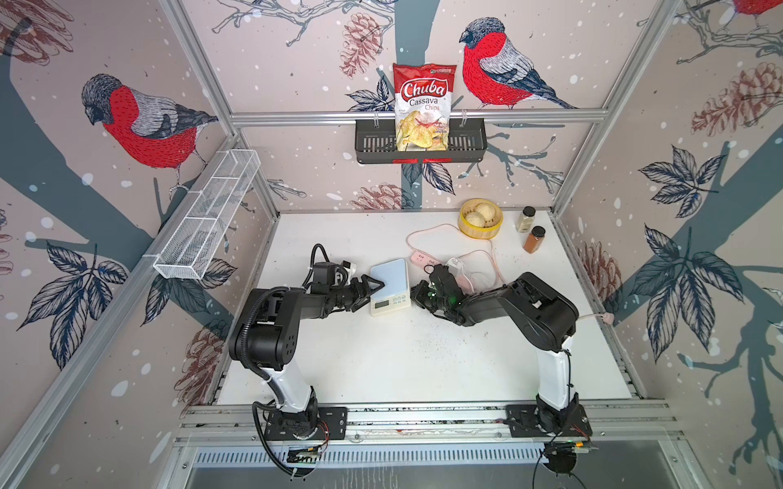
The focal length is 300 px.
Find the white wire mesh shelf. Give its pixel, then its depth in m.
(197, 235), 0.745 m
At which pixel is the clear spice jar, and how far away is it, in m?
(524, 225), 1.123 m
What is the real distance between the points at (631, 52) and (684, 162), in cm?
35.2
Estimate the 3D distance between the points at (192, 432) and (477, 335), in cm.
79.1
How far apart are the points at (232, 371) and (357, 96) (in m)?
0.897
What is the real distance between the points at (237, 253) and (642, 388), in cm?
131.4
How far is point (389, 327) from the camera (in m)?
0.903
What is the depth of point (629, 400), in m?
0.797
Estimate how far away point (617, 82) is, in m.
0.879
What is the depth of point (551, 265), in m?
1.063
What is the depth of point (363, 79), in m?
0.895
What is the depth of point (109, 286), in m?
0.580
